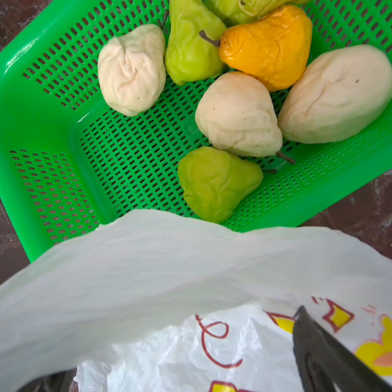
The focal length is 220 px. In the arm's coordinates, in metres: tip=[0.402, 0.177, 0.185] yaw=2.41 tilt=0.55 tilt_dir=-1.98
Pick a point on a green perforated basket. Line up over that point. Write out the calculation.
Green perforated basket: at (20, 112)
Going straight down, the gripper lands at: (213, 251)
Gap right in the picture ≈ -0.203 m
Gap up in the picture ≈ 0.143 m
Picture right, in the arm's axes = (cos(yaw), sin(yaw)) = (cos(2.41), sin(2.41)) = (-0.744, 0.668)
Picture up, in the arm's axes = (-sin(yaw), cos(yaw)) = (-0.668, -0.744)
Move = gap right × picture right + gap up × picture up = -0.203 × (-0.744, 0.668) + 0.143 × (-0.668, -0.744) = (0.056, -0.242) m
New position = tip + move = (0.402, 0.177) + (0.056, -0.242) = (0.458, -0.065) m
Length of the move = √(0.056² + (-0.242)²) = 0.248 m
Lined up before moving (within 0.02 m)? 0.248 ≥ 0.02, so no
